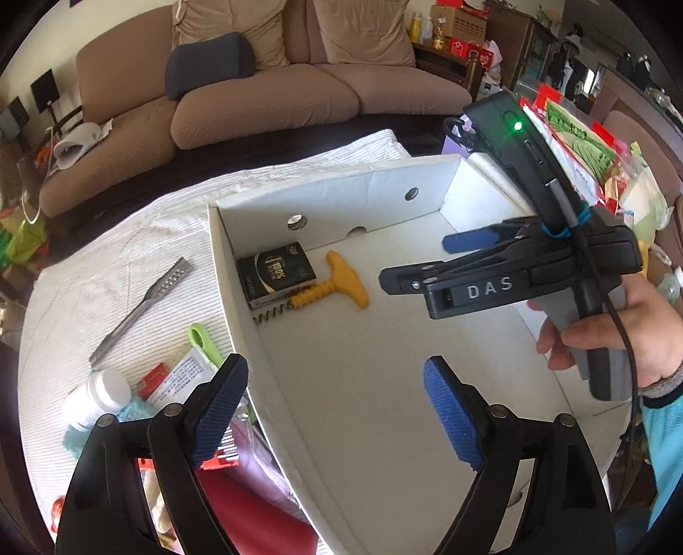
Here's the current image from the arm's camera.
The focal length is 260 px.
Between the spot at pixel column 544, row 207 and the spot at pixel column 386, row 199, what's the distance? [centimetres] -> about 22.4 centimetres
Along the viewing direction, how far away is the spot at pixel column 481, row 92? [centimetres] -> about 116.3 centimetres
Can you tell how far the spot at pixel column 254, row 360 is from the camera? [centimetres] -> about 15.0 centimetres
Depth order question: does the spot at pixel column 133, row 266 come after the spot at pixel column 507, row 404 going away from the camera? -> yes
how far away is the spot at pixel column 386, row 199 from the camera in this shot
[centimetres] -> about 29.2 centimetres
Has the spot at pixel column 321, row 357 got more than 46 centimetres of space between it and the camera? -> no
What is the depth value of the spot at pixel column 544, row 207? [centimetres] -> about 8.0 centimetres
